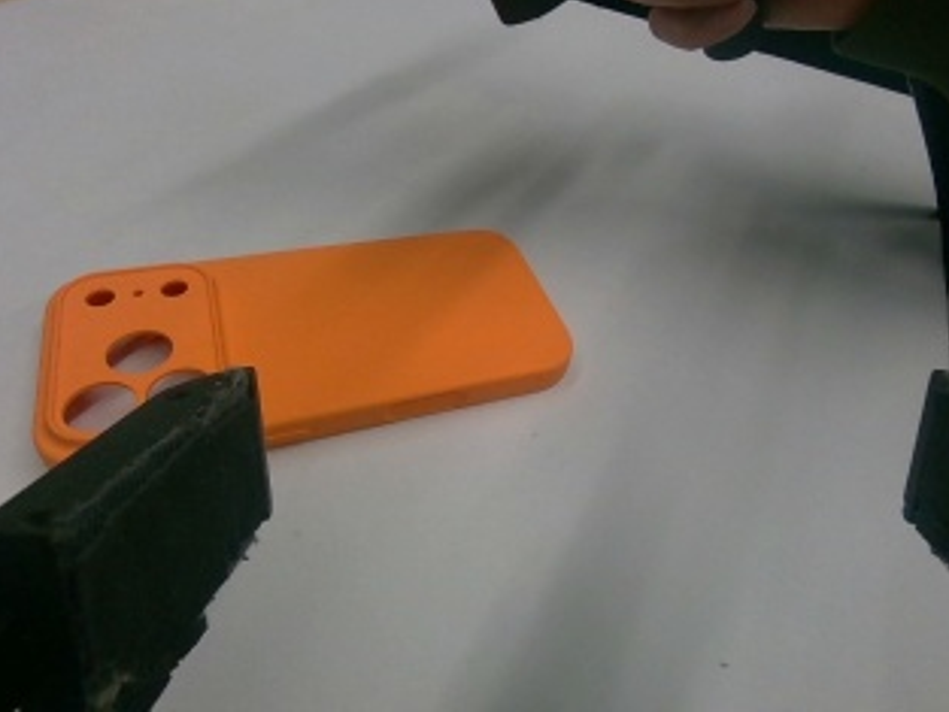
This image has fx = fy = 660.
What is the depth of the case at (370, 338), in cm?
19.2
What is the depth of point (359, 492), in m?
0.180
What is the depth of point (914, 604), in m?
0.183
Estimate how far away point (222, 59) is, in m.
0.343
